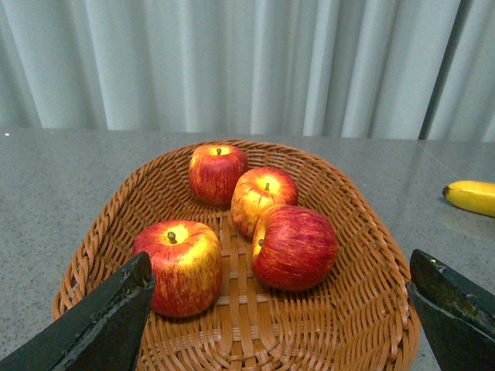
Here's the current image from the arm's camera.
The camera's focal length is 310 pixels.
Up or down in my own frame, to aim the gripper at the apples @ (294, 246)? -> down
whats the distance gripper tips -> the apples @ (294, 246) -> 5.2 in
